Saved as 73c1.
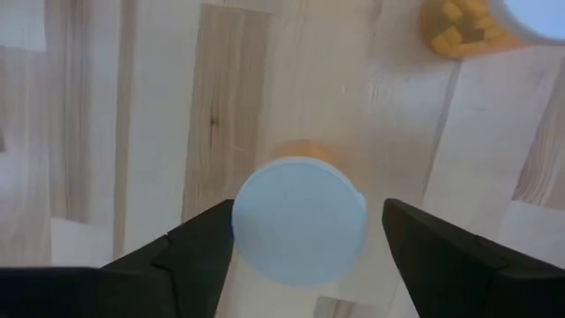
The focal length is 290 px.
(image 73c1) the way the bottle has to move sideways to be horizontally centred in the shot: left.
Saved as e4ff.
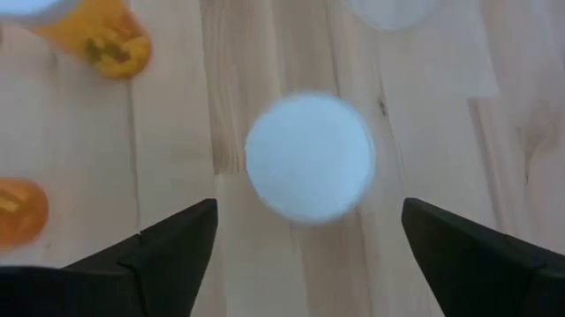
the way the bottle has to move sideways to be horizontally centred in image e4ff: right.
